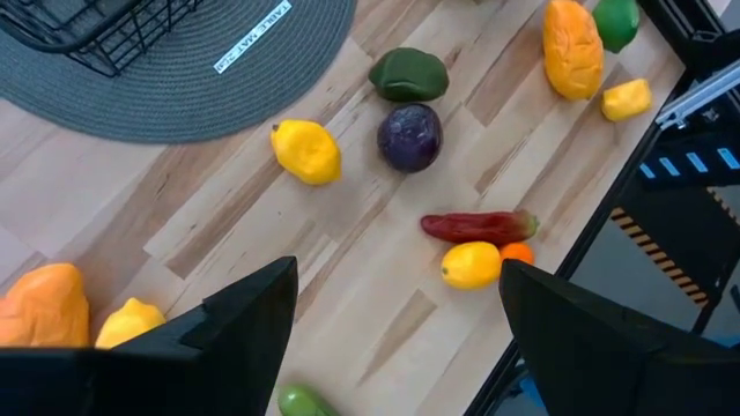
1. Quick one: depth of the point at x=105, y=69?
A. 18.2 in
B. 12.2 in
B
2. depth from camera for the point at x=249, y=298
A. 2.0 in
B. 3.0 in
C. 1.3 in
B
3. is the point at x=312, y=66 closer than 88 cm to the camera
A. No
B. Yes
B
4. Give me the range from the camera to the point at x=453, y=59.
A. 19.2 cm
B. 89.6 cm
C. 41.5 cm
C
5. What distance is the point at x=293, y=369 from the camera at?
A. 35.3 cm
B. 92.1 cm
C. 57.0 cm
A
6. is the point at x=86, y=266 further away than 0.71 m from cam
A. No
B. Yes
A
